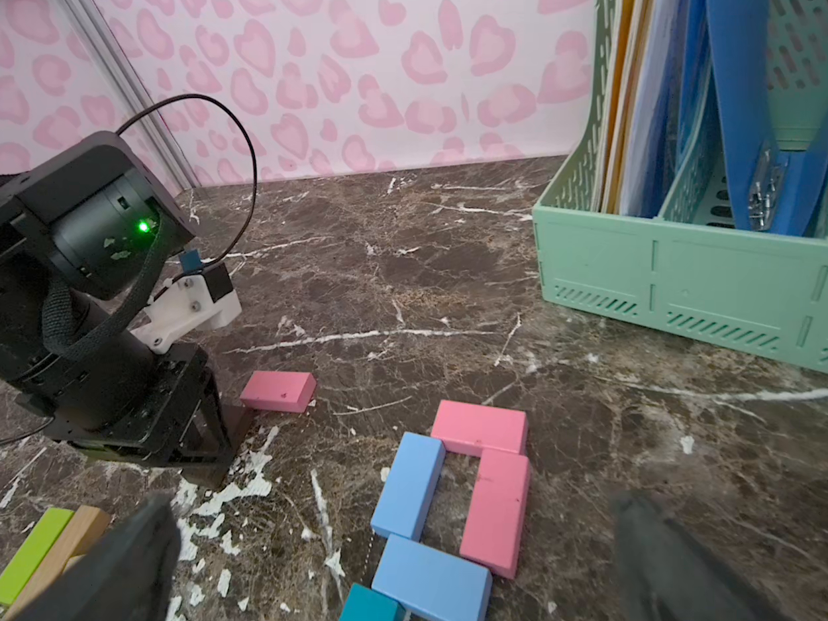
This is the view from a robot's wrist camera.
Comparing distances from the fingertips to the bottom light blue block at [439, 586] and to the pink wooden block at [275, 390], the shorter one belongs to the bottom light blue block.
